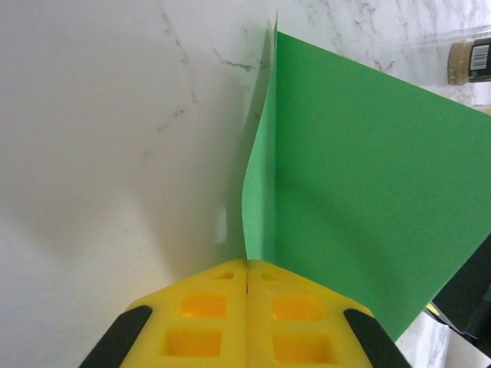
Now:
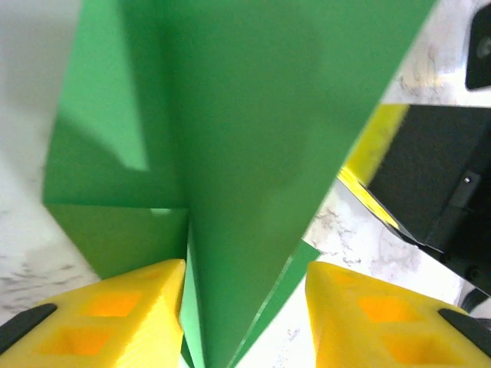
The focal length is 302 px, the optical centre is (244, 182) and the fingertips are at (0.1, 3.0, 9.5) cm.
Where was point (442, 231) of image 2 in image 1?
[476, 322]
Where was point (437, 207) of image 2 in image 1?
[474, 303]
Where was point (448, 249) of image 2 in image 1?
[480, 336]
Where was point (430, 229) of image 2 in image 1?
[468, 321]
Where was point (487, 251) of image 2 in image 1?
out of view
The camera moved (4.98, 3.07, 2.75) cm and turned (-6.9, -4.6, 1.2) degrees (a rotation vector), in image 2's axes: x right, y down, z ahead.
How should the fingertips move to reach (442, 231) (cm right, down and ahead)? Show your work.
Match in image 1: (476, 322)
Lens distortion: small
With the camera's turn undone = (476, 322) rotated by (6.9, 4.6, -1.2) degrees = (507, 283)
Shift in x = 507 - 442 = 65 px
Pixels from centre = 507 - 244 = 263 px
Depth = (focal length * move right - pixels from centre * move ahead) / shift = (302 * 4.98 - 263 * 2.75) / 65 = (1503.96 - 723.25) / 65 = 780.71 / 65 = 12.0 cm
Right of the camera = (x - centre x) * depth / focal length = (442 - 244) * 12.0 / 302 = 7.9 cm
Down from the camera = (y - centre y) * depth / focal length = (231 - 182) * 12.0 / 302 = 1.9 cm
Offset = (right, down, depth) - fingertips = (7.9, 1.9, 12.0) - (0.1, 3.0, 9.5) = (7.8, -1.1, 2.5) cm
If I closed now, would that point be between the fingertips? no
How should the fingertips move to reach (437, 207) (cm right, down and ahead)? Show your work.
Match in image 1: (474, 303)
Lens distortion: small
With the camera's turn undone = (474, 303) rotated by (6.9, 4.6, -1.2) degrees = (507, 264)
Shift in x = 507 - 437 = 70 px
Pixels from centre = 507 - 244 = 263 px
Depth = (focal length * move right - pixels from centre * move ahead) / shift = (302 * 4.98 - 263 * 2.75) / 70 = (1503.96 - 723.25) / 70 = 780.71 / 70 = 11.2 cm
Right of the camera = (x - centre x) * depth / focal length = (437 - 244) * 11.2 / 302 = 7.2 cm
Down from the camera = (y - centre y) * depth / focal length = (207 - 182) * 11.2 / 302 = 0.9 cm
Offset = (right, down, depth) - fingertips = (7.2, 0.9, 11.2) - (0.1, 3.0, 9.5) = (7.1, -2.1, 1.7) cm
If I closed now, would that point be between the fingertips? no
